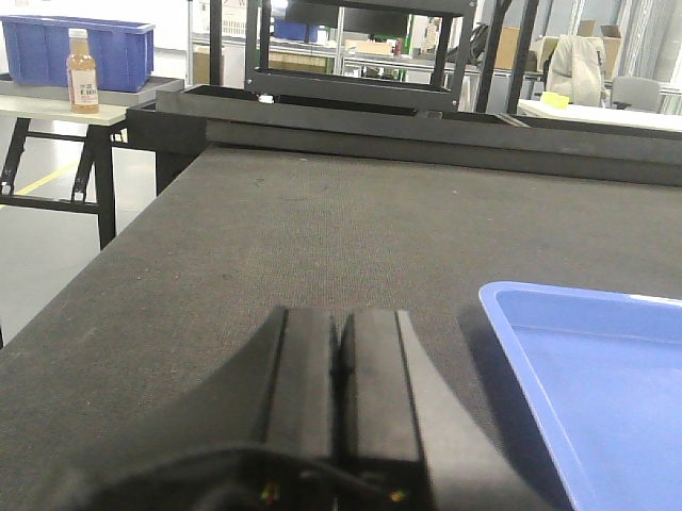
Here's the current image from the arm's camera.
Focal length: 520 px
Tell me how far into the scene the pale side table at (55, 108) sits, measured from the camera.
approx. 119.2 cm
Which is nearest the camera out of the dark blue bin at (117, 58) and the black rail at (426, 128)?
the black rail
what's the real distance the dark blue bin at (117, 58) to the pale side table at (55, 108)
approx. 19.7 cm
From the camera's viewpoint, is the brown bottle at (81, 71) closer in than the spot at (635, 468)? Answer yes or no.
no
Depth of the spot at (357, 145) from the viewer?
approx. 94.8 cm
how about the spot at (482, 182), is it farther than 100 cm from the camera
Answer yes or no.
no
